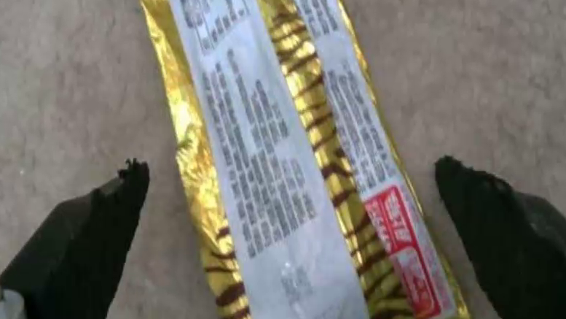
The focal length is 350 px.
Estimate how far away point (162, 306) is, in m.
0.131
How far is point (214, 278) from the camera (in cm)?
12.1
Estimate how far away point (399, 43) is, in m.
0.127
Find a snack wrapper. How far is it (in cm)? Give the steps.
Position in the image: (307, 282)
Opposite edges: (185, 191), (376, 113)
Span in the image = √((376 - 185)² + (191 - 113)²) = 206 px
Physical span ≈ 7.1 cm
Distance from the camera = focal length × physical span / span in the image = 350 × 7.1 / 206 = 12.1 cm
